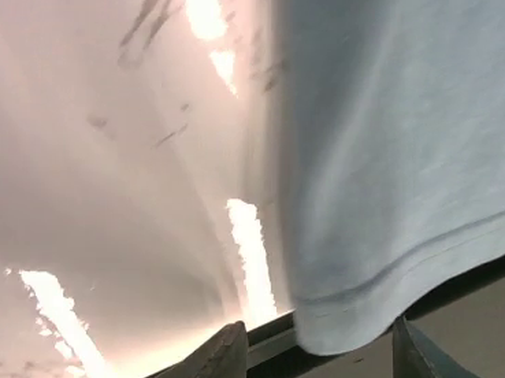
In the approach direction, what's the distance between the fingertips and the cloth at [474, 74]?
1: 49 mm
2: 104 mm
1: 49 mm

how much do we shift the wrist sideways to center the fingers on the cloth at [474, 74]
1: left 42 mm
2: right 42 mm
2: right 42 mm

